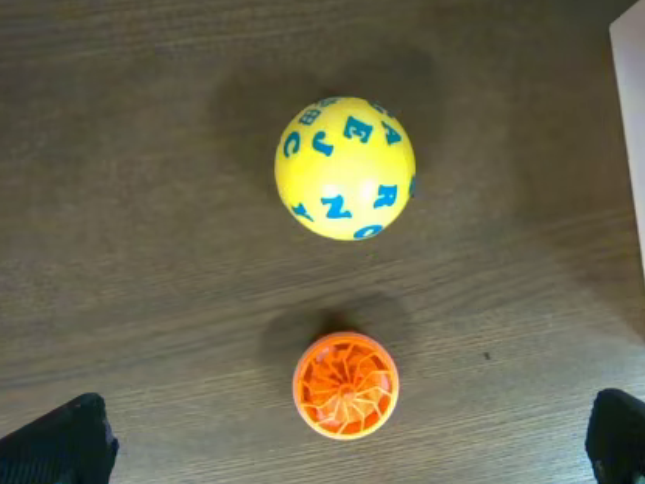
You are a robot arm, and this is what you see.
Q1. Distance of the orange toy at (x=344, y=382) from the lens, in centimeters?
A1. 24 centimeters

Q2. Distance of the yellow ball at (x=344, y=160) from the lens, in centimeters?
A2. 21 centimeters

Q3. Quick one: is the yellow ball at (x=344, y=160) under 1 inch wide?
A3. Nope

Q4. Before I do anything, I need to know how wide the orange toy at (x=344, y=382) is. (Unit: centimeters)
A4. 5 centimeters

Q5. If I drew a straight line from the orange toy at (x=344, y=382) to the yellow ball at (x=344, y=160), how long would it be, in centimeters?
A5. 11 centimeters

